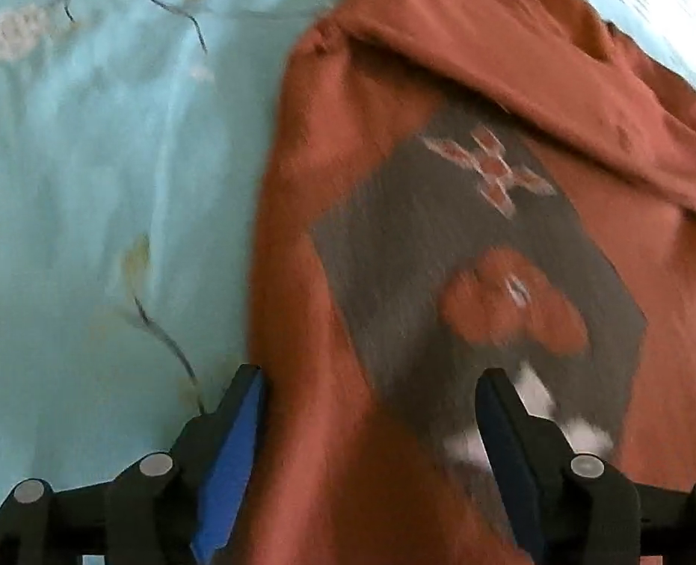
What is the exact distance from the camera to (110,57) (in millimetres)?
167

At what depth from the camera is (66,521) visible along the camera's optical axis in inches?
2.61

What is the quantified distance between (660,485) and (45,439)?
21.3cm

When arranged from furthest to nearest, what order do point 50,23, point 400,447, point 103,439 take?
point 50,23 > point 400,447 > point 103,439

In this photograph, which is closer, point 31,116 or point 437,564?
point 437,564

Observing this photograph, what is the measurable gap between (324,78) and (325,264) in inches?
3.59

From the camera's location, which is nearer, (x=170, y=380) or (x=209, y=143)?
(x=170, y=380)

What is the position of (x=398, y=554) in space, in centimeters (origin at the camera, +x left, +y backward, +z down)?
(-1.2, -10.7, 7.3)

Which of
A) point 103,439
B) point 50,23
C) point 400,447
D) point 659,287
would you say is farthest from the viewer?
point 659,287

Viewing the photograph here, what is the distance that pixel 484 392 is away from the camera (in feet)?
0.360

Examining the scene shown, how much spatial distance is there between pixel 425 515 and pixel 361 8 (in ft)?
0.779

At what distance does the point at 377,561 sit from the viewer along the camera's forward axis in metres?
0.105

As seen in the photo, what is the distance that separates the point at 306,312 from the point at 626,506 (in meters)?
0.098

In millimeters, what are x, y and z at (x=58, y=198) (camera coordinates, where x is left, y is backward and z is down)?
(97, -130, -26)

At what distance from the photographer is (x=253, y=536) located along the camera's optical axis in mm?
98

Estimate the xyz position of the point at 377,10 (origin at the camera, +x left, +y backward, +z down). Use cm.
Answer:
(-1.5, -22.3, -15.0)

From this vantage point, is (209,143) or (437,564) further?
(209,143)

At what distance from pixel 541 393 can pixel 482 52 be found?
21.3cm

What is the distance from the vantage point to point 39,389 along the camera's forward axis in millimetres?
101

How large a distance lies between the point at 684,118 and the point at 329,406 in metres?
0.470

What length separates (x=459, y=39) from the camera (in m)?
0.251

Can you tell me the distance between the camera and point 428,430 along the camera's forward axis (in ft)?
0.428

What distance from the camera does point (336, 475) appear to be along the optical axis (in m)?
0.115
